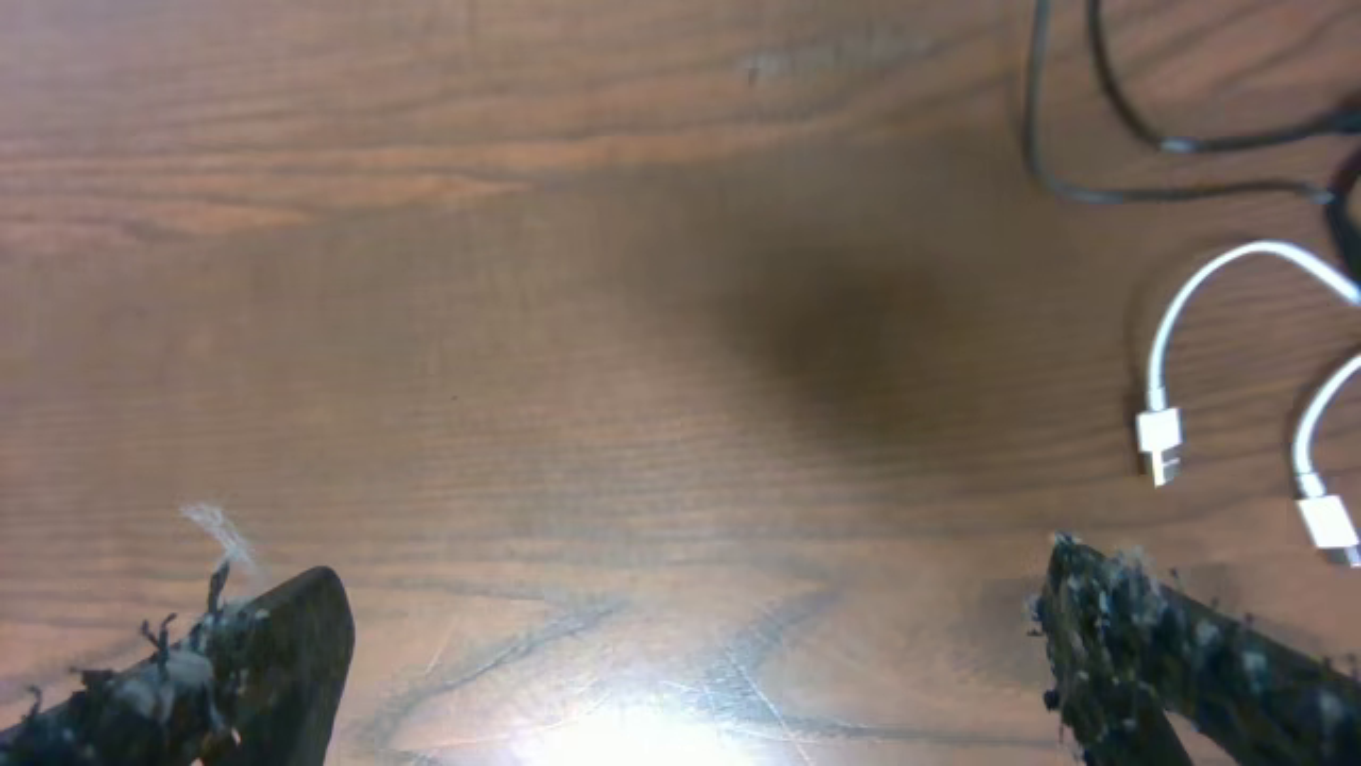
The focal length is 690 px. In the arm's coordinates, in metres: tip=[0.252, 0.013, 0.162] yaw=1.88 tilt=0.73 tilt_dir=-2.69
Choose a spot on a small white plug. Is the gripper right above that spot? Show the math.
Small white plug: at (1160, 424)
Spot straight below the gripper: (734, 605)
Gap right in the picture ≈ 0.155 m
Gap up in the picture ≈ 0.063 m
Picture right, in the arm's axes = (cos(yaw), sin(yaw)) = (cos(1.88), sin(1.88)) = (-0.304, 0.953)
Picture up, in the arm's axes = (-sin(yaw), cos(yaw)) = (-0.953, -0.304)
Move = gap right × picture right + gap up × picture up = 0.155 × (-0.304, 0.953) + 0.063 × (-0.953, -0.304) = (-0.107, 0.129) m
New position = tip + move = (0.252, 0.013) + (-0.107, 0.129) = (0.145, 0.142) m
Length of the move = √((-0.107)² + 0.129²) = 0.168 m
Lined up (within 0.02 m)? 0.168 ≥ 0.02, so no
